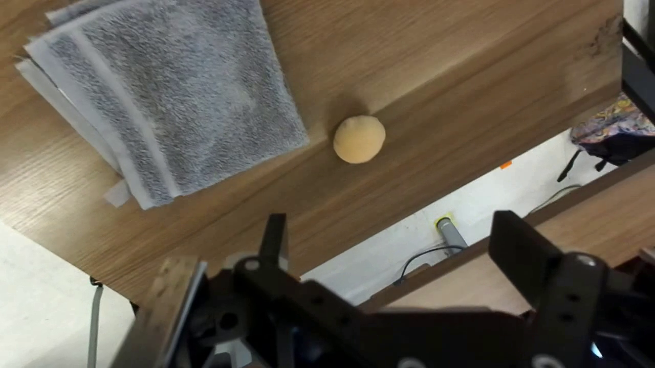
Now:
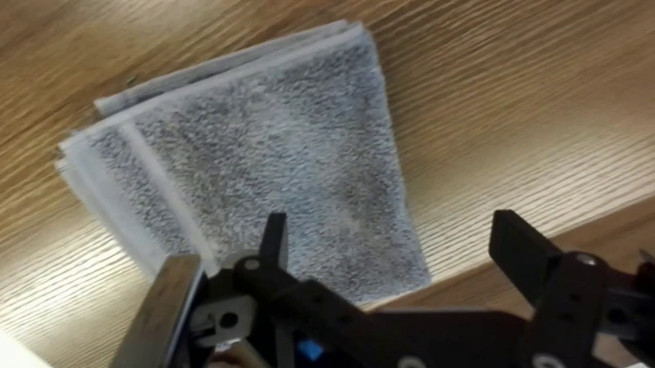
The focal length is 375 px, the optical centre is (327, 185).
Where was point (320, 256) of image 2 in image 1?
[230, 126]
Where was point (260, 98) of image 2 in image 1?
[174, 9]
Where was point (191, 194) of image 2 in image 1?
[131, 84]
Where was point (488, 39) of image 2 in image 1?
out of view
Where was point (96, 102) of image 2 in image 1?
[47, 14]
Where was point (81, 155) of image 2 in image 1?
[42, 55]
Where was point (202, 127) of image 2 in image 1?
[135, 31]
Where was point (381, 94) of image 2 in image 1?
[257, 6]
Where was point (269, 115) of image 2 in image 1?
[182, 21]
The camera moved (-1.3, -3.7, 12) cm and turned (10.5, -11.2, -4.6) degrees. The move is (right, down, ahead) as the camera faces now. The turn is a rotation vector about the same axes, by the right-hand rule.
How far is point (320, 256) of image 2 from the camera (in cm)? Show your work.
In image 1: (230, 126)
Lens distortion: small
Corrected for the turn = (230, 126) rotated by (-10.5, 11.2, 4.6) degrees = (308, 192)
Shift in y = 192 − 256 = -64 px
Pixels from centre = 192 − 185 = 7 px
Depth = (focal length × move down − pixels from centre × move ahead) ÷ shift = (375 × (-3.7) − 7 × 12) ÷ (-64) = (-1387.5 − 84) ÷ (-64) = -1471.5 ÷ (-64) = 23.0 cm
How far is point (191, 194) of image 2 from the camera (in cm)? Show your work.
In image 1: (131, 84)
Lens distortion: small
Corrected for the turn = (131, 84) rotated by (-10.5, 11.2, 4.6) degrees = (226, 149)
Shift in y = 149 − 194 = -45 px
Pixels from centre = 149 − 185 = -36 px
Depth = (focal length × move down − pixels from centre × move ahead) ÷ shift = (375 × (-3.7) − (-36) × 12) ÷ (-45) = (-1387.5 − (-432)) ÷ (-45) = -955.5 ÷ (-45) = 21.2 cm
